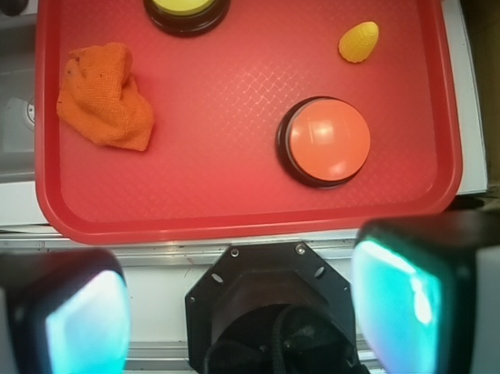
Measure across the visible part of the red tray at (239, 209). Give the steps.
Actual size ≈ 42.0 cm
Edges: (36, 96), (450, 73)
Size in pixels = √((450 - 36)² + (96 - 73)²) = 415 px
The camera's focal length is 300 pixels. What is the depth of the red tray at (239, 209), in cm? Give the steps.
Distance from the camera = focal length · actual size / size in pixels = 300 · 42.0 / 415 = 30.4 cm
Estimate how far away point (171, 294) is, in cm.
29.7
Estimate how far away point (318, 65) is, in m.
0.31
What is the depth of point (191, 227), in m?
0.29
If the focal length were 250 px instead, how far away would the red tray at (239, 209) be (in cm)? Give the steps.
Distance from the camera = focal length · actual size / size in pixels = 250 · 42.0 / 415 = 25.3 cm
